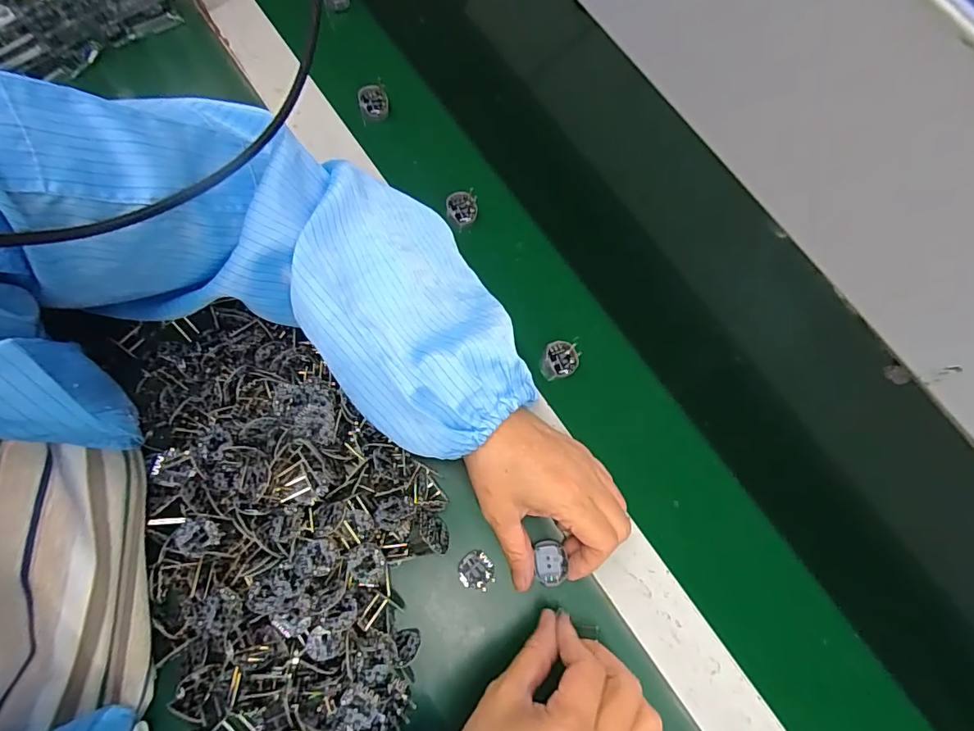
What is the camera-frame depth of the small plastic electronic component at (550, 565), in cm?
33.6
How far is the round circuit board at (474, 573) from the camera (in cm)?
33.6
